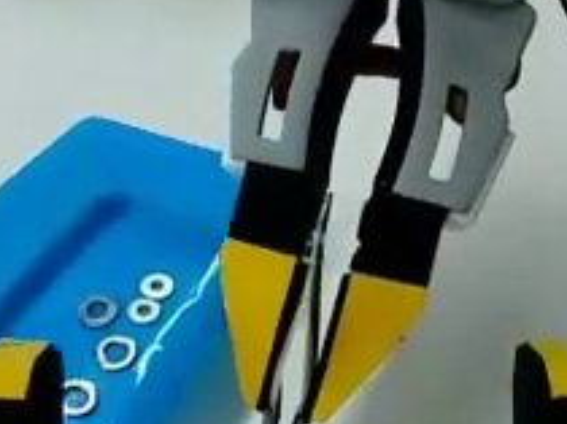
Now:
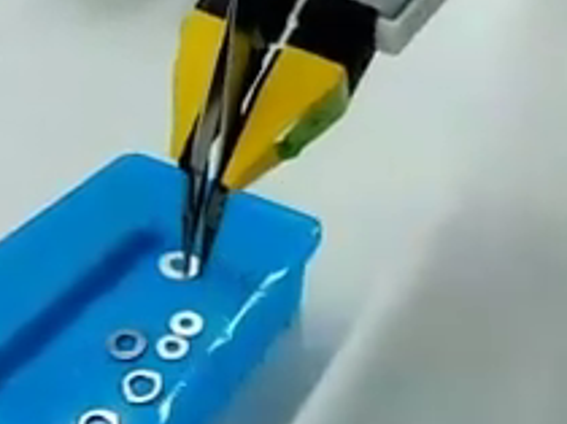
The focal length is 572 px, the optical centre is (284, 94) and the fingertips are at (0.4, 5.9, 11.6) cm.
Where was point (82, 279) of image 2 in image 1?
[50, 249]
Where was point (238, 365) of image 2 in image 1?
[213, 327]
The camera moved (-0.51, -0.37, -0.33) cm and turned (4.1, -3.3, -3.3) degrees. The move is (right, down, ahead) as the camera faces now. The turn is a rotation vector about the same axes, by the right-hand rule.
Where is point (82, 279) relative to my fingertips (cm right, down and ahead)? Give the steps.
In image 1: (50, 249)
Lens distortion: too large to triangulate
Depth ~ 27.6 cm
Right of the camera ~ -10.6 cm
Down from the camera ~ 9.8 cm
Offset = (right, down, depth) - fingertips = (-10.6, 9.8, 27.6) - (0.4, 5.9, 11.6) = (-11.0, 3.9, 16.0) cm
Between the fingers? no
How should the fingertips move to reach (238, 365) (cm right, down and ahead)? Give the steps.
In image 1: (213, 327)
Lens distortion: too large to triangulate
Depth ~ 22.0 cm
Right of the camera ~ -1.9 cm
Down from the camera ~ 11.4 cm
Offset = (right, down, depth) - fingertips = (-1.9, 11.4, 22.0) - (0.4, 5.9, 11.6) = (-2.3, 5.5, 10.4) cm
Between the fingers? no
